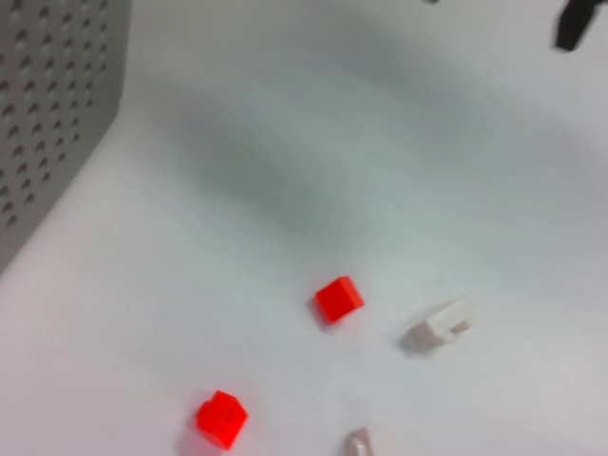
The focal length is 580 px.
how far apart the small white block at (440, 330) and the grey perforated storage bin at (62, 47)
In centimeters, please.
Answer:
I'd say 18.4 cm.
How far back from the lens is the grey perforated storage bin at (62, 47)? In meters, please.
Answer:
Its depth is about 0.173 m.
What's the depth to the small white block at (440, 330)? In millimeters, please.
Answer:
Depth: 255 mm.
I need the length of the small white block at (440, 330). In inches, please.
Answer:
It's about 1.1 in long.
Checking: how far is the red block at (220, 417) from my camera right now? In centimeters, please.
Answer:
21.4 cm, roughly.
